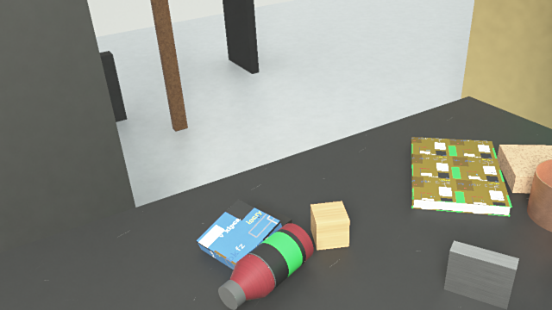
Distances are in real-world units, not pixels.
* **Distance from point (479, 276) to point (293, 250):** 207 millimetres
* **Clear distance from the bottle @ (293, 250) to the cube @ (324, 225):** 25 millimetres
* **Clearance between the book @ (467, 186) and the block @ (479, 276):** 137 millimetres
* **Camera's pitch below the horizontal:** 30°
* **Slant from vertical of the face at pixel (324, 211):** 90°
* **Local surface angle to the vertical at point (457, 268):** 0°
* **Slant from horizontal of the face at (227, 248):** 16°
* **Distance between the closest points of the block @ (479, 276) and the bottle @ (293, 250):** 156 millimetres
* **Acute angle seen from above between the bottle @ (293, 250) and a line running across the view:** 49°
